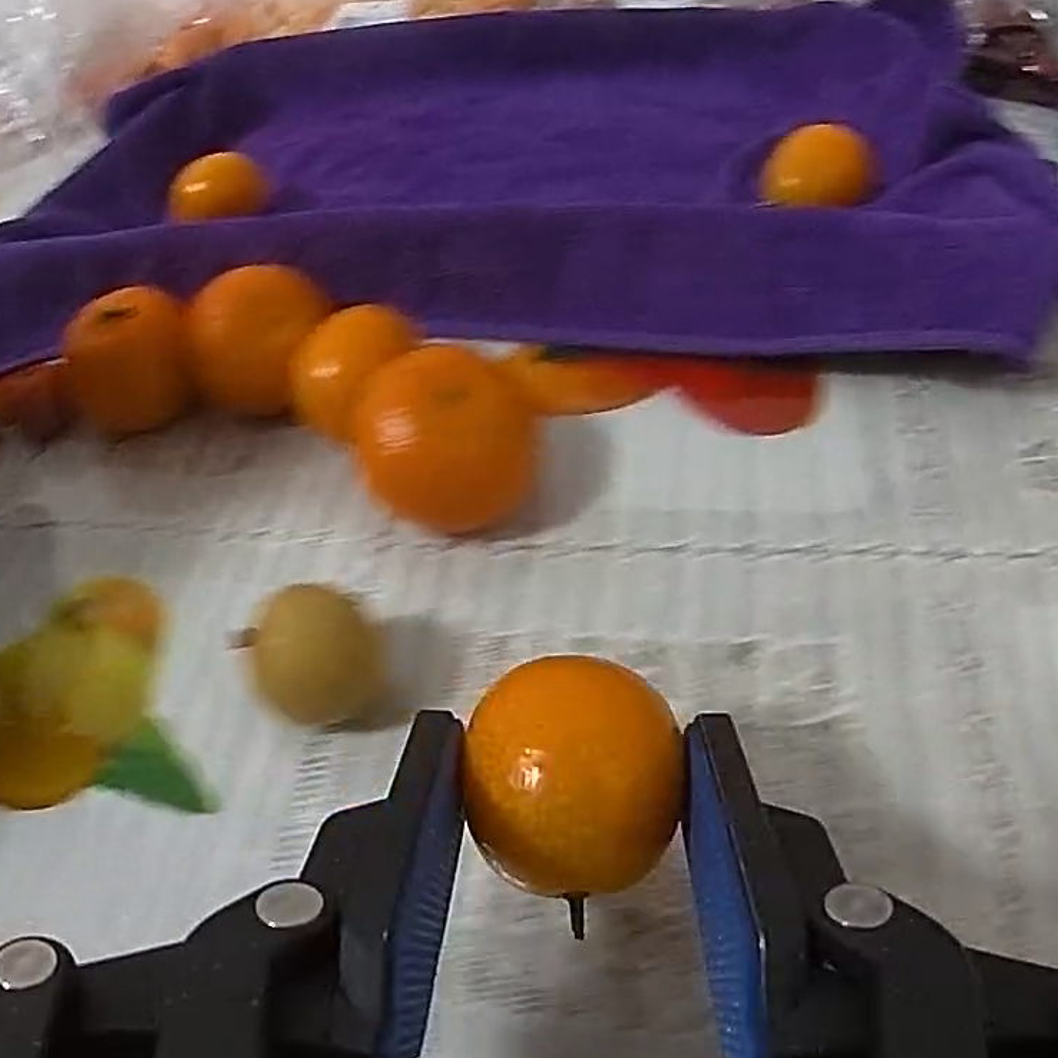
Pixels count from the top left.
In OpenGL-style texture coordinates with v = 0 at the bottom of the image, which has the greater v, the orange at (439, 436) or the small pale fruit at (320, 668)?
the orange

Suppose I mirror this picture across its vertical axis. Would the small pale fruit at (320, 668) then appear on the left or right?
right

